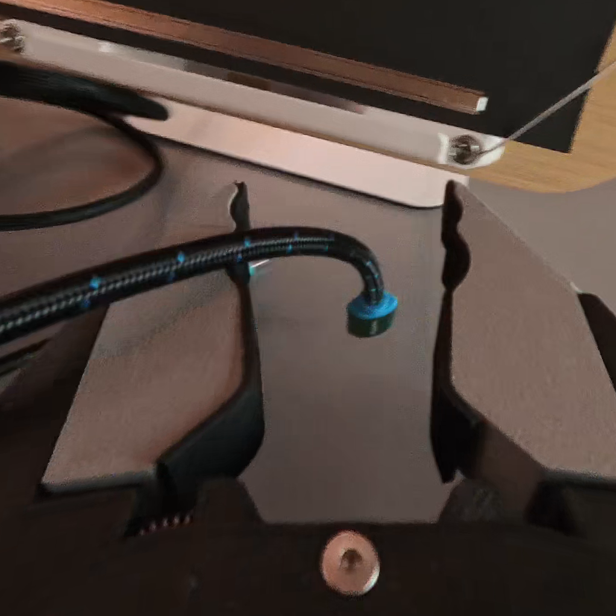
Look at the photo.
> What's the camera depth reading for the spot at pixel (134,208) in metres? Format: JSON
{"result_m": 0.272}
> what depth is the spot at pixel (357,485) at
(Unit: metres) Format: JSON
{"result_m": 0.206}
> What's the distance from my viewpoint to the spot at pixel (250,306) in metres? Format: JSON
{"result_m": 0.094}
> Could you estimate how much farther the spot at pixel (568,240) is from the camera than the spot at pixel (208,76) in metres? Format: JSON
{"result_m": 0.080}
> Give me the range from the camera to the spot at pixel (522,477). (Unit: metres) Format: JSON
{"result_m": 0.066}
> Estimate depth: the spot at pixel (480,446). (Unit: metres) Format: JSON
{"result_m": 0.071}
